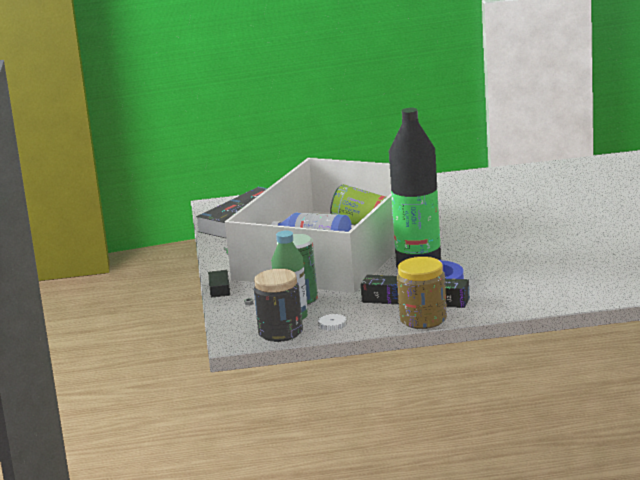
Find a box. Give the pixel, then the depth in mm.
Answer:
(219,283), 2910 mm

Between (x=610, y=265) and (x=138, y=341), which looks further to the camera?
(x=138, y=341)

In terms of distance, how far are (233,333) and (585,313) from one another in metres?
0.623

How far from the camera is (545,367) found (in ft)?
14.605

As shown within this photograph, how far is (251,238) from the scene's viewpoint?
2.927 m

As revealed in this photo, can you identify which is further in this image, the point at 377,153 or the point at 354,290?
the point at 377,153

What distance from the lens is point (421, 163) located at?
112.67 inches

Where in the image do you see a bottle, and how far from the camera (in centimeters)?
(414, 191), 287.9 centimeters

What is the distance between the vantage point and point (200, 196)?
18.312 feet

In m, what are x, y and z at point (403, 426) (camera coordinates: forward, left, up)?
(4.190, -0.227, -0.506)

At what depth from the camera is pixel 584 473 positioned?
388.8cm

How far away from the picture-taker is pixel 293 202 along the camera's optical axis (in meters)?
3.199

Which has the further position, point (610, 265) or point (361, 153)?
point (361, 153)

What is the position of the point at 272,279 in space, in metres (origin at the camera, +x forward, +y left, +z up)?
(2.684, 0.083, -0.069)

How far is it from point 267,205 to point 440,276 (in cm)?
52.8

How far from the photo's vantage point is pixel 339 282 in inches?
113.44

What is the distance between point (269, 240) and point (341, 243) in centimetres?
14.9

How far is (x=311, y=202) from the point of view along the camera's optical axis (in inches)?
129.15

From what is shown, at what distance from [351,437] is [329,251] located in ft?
4.558
